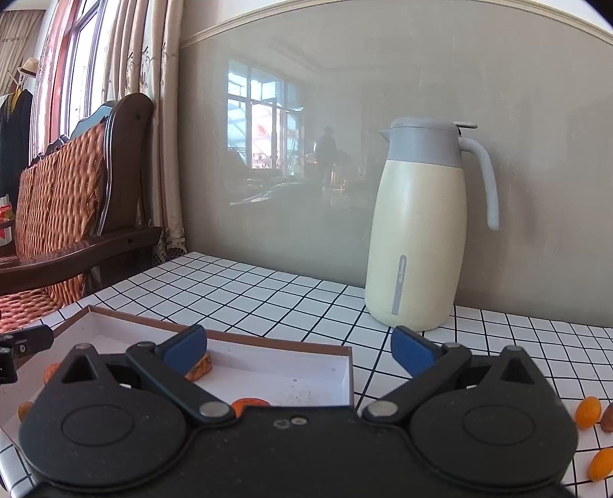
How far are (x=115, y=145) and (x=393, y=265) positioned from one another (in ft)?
2.021

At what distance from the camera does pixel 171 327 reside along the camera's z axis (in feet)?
0.918

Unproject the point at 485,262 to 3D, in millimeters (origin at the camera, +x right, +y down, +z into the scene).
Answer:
(307, 2, 401)

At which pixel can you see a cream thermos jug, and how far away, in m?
[417,229], 0.314 m

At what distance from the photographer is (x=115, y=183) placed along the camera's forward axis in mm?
533

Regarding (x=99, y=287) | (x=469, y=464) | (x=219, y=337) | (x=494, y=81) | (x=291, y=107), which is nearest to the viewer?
(x=469, y=464)

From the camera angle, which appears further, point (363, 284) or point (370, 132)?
point (363, 284)

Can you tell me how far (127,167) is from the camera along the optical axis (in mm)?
554

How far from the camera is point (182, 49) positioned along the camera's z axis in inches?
21.50

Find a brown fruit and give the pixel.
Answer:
[607,418]

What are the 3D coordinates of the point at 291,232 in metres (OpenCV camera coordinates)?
(-0.015, -0.057, 0.561)

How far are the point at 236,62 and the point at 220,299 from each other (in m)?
0.495

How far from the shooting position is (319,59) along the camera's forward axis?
0.428 metres

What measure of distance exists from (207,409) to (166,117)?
700 mm

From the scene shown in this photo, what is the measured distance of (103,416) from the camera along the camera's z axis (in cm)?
4.5

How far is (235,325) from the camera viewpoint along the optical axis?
371 millimetres

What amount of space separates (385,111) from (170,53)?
0.533 m

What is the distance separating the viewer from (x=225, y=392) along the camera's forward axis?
0.815 ft

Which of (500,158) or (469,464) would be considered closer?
(469,464)
